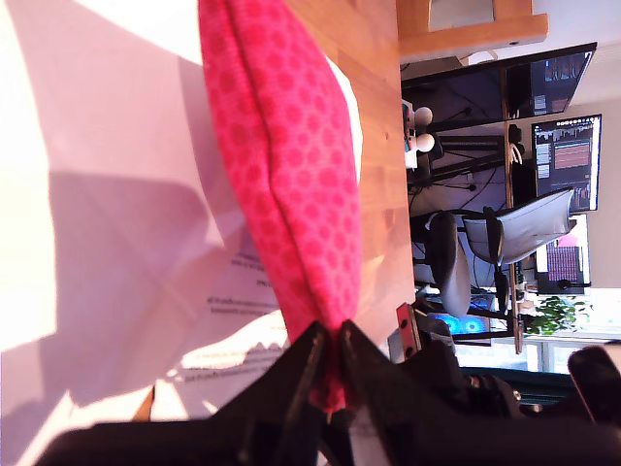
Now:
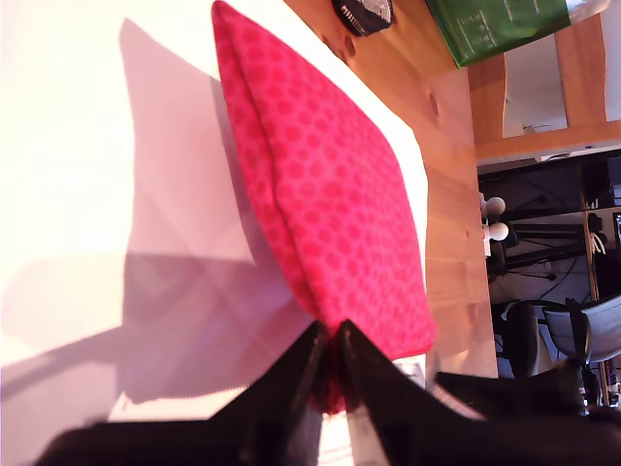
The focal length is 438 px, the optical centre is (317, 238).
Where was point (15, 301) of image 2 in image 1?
out of view
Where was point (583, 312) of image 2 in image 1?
[498, 219]
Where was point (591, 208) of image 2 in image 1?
[512, 118]
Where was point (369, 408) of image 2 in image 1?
on the gripper
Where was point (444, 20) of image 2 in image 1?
out of view
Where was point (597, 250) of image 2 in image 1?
[515, 161]
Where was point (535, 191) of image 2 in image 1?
[461, 102]
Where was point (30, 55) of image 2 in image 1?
out of view
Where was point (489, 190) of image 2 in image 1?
[418, 100]
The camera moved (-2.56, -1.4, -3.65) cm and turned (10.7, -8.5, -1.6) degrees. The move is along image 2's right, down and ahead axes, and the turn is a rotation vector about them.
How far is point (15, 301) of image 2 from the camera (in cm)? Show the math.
Match in image 1: out of view, so can't triangulate
Estimated depth ≈ 12.3 cm
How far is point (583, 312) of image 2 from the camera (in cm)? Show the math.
Match in image 1: (498, 219)
Lens distortion: small
With the camera's turn undone = (498, 219) rotated by (-10.7, 8.5, 1.6) degrees = (582, 310)
Disparity in y = 310 − 312 = -2 px, too small to triangulate
Estimated depth ≈ 219.1 cm
